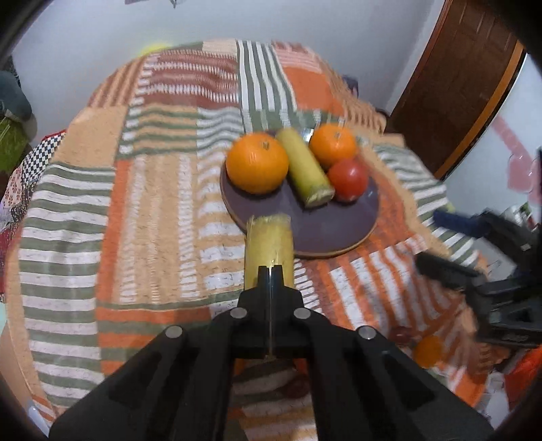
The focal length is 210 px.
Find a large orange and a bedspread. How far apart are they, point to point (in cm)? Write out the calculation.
Large orange: at (256, 161), depth ≈ 19.6 cm
Bedspread: at (130, 245), depth ≈ 17.4 cm
Gap across the image ≈ 15.2 cm
Depth gap = 19.6 − 17.4 = 2.2 cm
Straight-line distance = √(gap across the image² + depth gap²) = √(15.2² + 2.2²) = 15.4 cm
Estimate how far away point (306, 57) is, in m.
0.449
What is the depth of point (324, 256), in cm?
19.8
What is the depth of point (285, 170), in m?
0.214
